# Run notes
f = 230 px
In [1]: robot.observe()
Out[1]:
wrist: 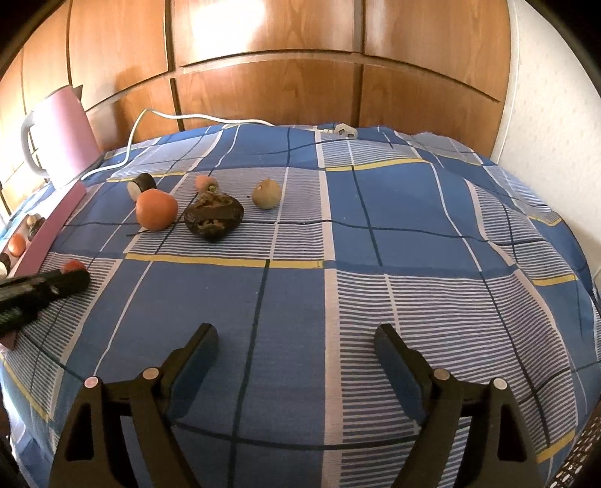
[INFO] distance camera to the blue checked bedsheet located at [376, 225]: 182 mm.
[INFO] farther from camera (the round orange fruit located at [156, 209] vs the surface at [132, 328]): The round orange fruit located at [156, 209].
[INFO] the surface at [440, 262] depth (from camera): 153 mm.
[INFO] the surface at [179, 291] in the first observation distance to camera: 135 mm.
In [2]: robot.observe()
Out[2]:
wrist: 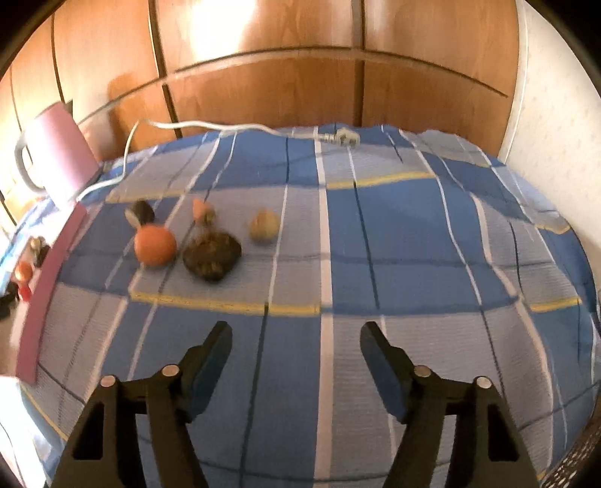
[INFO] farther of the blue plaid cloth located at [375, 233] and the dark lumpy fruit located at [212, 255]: The blue plaid cloth.
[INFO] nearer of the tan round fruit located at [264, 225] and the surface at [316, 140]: The tan round fruit located at [264, 225].
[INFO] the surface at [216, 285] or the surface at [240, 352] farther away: The surface at [216, 285].
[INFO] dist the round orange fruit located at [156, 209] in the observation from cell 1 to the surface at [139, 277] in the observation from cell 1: 58 mm.
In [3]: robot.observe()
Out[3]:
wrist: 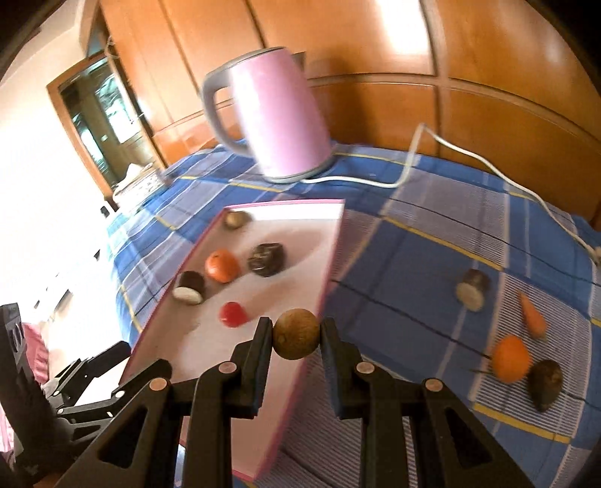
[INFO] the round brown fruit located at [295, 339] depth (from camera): 107 mm.
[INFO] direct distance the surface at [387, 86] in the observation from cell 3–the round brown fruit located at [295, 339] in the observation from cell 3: 446 mm.
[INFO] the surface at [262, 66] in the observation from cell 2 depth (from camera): 306 mm.
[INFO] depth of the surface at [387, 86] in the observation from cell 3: 309 mm.
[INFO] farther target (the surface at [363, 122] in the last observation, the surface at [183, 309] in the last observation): The surface at [363, 122] in the last observation.
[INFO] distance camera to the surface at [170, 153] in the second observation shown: 355 mm.
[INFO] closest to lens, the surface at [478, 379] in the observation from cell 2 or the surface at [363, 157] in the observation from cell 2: The surface at [478, 379] in the observation from cell 2.
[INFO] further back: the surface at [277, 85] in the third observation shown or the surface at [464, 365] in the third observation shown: The surface at [277, 85] in the third observation shown.
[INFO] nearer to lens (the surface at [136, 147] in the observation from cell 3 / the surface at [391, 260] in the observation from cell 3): The surface at [391, 260] in the observation from cell 3.
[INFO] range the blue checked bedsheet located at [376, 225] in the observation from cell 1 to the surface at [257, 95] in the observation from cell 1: 386 mm.
